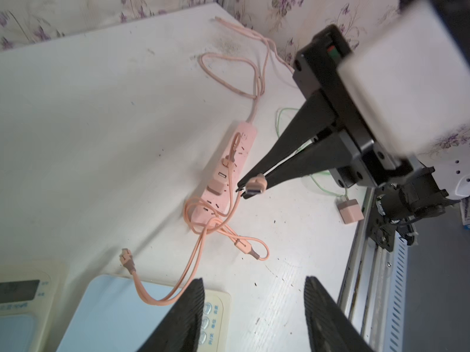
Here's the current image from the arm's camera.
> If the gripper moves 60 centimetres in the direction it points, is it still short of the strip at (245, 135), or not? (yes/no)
No.
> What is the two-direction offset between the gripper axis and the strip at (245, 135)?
Left by 2.1 centimetres and down by 3.0 centimetres.
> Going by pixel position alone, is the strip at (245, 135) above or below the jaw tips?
Above.
